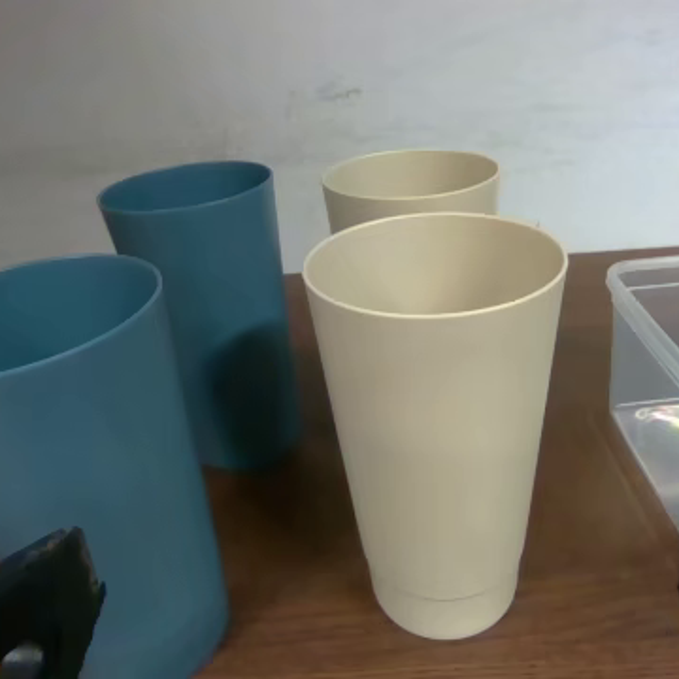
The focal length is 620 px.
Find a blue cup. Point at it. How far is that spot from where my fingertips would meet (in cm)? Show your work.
Where the fingertips would meet: at (389, 557), depth ≈ 9.5 cm
Blue cup: at (191, 214), depth ≈ 28.2 cm
Ahead = object depth − fingertip depth = 28.2 − 9.5 = 18.7 cm
Right of the fingertips ≈ -9.3 cm
Down from the fingertips ≈ -9.2 cm
Total distance = √(ahead² + right² + down²) = √(18.7² + (-9.3)² + (-9.2)²) = 22.8 cm
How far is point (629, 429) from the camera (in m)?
0.37
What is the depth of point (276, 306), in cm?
33.8
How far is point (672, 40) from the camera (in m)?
0.53
